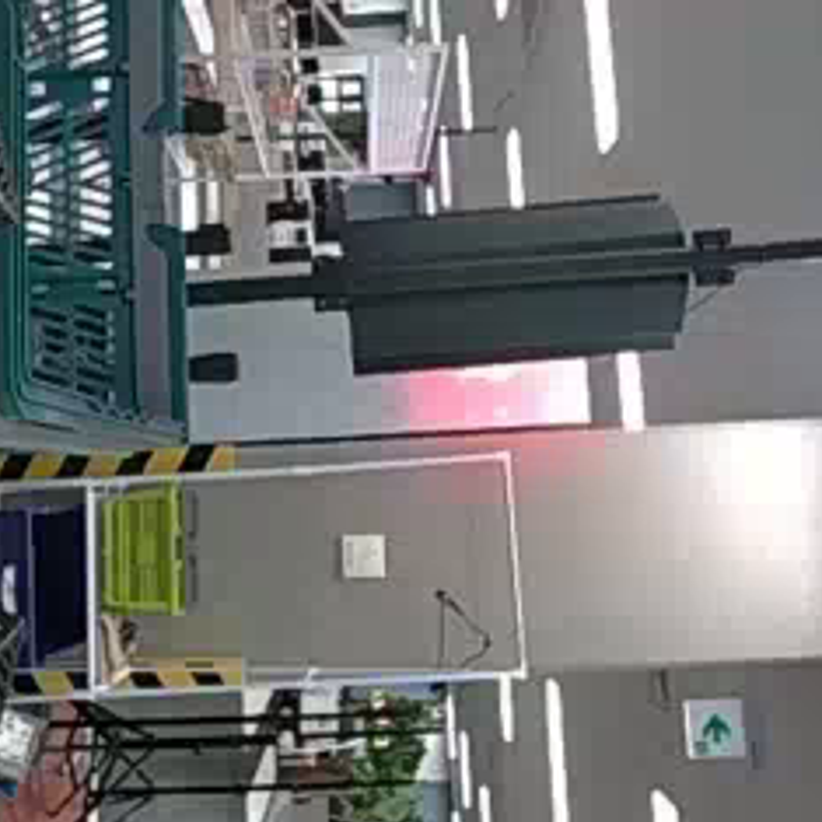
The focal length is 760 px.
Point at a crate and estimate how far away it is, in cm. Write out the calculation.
Location: (145, 550)
Endpoints: (145, 491), (145, 613)
Span in pixels = 613 - 491 = 122 px
Actual span ~ 31.5 cm
Distance = focal length * actual span / span in pixels = 760 * 31.5 / 122 = 196.2 cm
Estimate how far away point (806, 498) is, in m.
2.163
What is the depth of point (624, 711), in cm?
372.7
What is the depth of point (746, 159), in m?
2.867
